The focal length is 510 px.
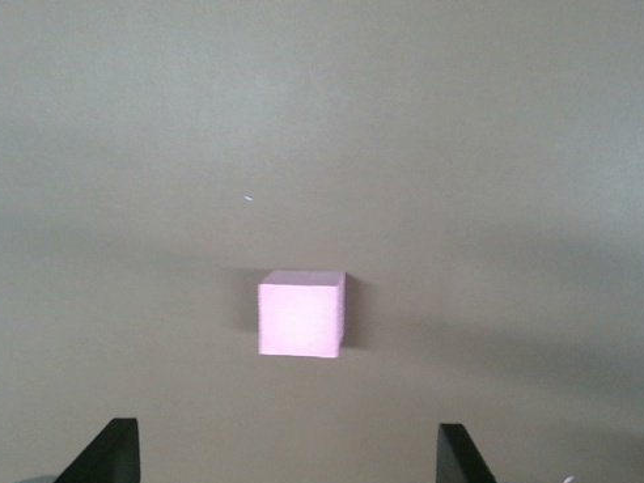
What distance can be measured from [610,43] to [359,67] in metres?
0.195

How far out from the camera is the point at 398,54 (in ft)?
1.372

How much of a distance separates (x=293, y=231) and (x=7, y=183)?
28.2 centimetres

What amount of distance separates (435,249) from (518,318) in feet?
0.312

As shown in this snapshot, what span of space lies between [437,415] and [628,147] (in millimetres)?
279

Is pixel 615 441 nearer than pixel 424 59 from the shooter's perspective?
No

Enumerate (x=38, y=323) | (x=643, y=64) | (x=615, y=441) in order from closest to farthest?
(x=643, y=64), (x=615, y=441), (x=38, y=323)

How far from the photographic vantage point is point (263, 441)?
49.1cm

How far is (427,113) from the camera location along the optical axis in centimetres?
42.2

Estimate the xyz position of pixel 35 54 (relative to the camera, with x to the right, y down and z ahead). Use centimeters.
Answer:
(-25.9, -16.9, 46.0)

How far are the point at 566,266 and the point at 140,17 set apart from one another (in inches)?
16.62

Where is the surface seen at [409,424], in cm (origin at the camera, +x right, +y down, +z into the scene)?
(8.1, 17.1, 46.7)

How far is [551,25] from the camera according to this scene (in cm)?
39.9

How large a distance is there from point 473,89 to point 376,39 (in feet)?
0.291

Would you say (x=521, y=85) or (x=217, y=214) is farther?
(x=217, y=214)

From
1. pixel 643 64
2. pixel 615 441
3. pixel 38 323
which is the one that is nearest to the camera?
pixel 643 64

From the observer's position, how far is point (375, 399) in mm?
468

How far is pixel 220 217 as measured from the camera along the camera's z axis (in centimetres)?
46.1

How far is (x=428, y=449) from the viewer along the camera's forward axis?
0.468 metres

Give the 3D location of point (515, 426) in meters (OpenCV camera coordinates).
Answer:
(0.175, 0.168, 0.453)

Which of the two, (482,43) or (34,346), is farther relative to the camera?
(34,346)

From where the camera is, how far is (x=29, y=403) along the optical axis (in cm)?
52.1

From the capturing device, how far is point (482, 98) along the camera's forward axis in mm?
415
